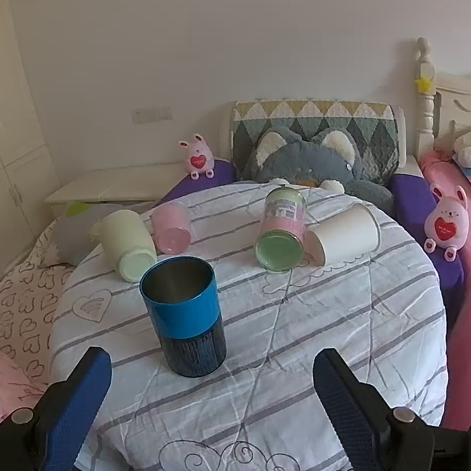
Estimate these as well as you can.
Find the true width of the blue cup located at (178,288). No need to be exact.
6 centimetres
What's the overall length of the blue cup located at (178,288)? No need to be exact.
12 centimetres
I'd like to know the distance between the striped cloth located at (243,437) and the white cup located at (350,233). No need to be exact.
28 centimetres
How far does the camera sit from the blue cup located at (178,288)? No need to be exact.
30 centimetres
